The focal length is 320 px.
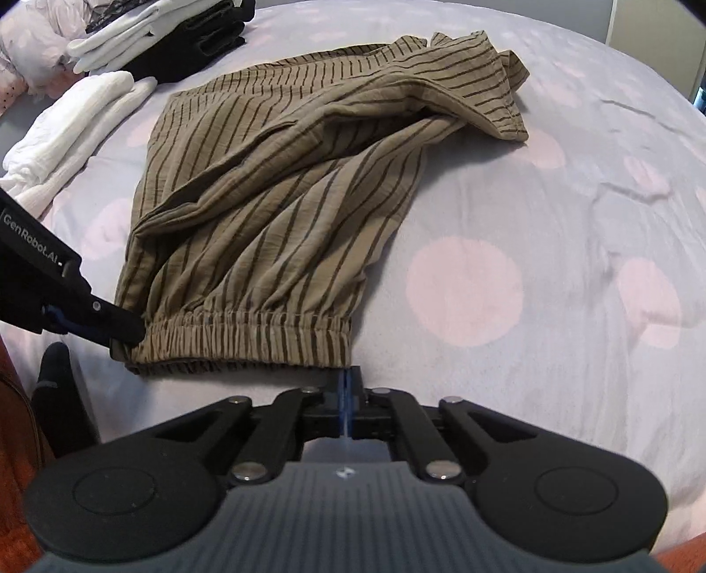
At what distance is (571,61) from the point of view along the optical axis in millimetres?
405

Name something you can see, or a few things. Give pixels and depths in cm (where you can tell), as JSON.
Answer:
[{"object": "black sock", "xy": [58, 388]}, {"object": "elastic waistband", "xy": [247, 339], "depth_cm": 15.3}, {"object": "bed sheet", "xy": [485, 176], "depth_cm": 22.3}]

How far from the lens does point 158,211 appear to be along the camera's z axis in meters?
0.174

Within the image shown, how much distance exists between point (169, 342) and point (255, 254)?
0.217 feet

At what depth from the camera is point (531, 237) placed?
18.9 cm

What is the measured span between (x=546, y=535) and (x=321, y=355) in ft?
0.378

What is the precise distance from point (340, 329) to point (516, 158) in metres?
0.211

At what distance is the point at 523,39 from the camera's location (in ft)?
1.516

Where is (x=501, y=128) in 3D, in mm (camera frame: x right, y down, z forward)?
(125, -135, 221)

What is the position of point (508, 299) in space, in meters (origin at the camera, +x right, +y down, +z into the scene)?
(0.090, 0.001, 0.169)

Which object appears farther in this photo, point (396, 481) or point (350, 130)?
point (350, 130)

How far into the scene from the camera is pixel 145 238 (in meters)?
0.172

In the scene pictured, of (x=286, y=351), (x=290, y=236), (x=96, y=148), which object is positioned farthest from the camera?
(x=96, y=148)

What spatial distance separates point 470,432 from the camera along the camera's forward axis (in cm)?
6.9

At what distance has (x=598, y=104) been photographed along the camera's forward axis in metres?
0.304

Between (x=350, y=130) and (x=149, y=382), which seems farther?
(x=350, y=130)

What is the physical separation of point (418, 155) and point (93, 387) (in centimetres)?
26.9

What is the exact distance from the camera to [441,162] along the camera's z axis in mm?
233
